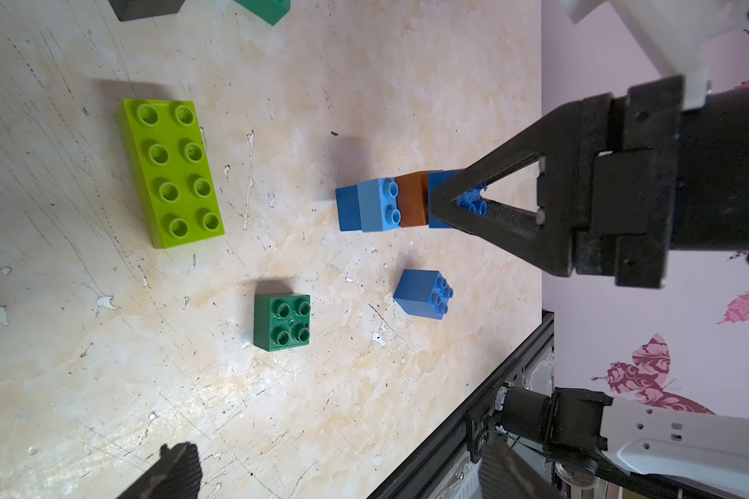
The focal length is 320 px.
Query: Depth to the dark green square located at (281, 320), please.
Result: Around 203 mm.
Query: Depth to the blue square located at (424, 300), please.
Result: Around 290 mm.
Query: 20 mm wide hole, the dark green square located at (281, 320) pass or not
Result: Nope.
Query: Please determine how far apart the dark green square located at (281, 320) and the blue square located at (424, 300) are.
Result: Around 142 mm.
